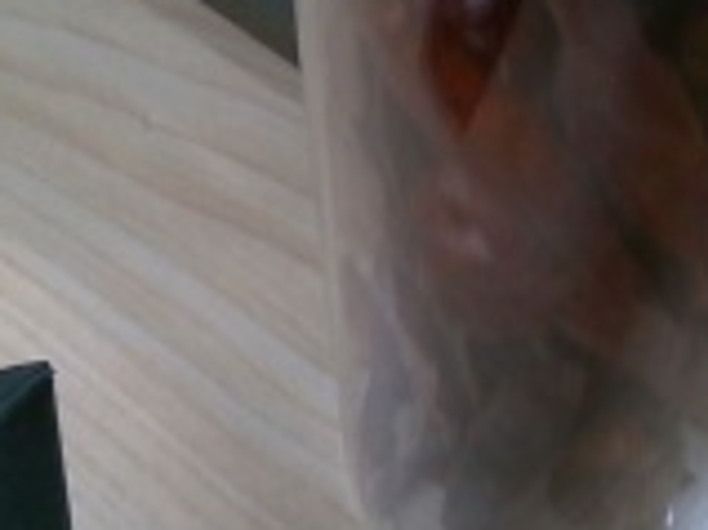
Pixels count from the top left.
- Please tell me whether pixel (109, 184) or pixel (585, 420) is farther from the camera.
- pixel (109, 184)
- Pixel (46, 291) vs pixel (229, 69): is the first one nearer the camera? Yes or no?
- yes
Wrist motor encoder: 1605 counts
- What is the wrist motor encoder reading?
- 1605 counts
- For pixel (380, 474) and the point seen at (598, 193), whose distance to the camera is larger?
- pixel (380, 474)
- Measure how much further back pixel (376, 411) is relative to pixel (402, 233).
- ~3.0 centimeters
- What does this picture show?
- A blurry close-up of a cloudy, translucent plastic bag or wrapping with reddish-brown contents, against a pale surface with a wood-grain pattern.
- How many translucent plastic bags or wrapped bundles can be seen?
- There is one.
